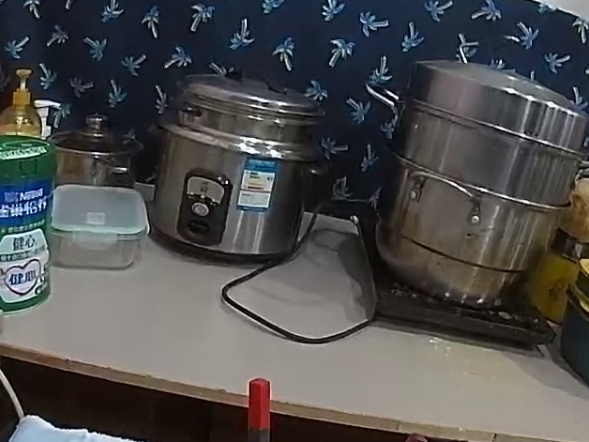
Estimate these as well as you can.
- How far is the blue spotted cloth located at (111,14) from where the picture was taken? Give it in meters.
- 0.957m
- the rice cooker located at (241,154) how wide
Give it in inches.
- 9.2in
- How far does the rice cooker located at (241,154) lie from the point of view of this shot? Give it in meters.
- 0.784m
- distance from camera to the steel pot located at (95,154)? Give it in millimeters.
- 918mm
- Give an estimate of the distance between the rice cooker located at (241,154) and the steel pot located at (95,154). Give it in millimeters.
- 303mm
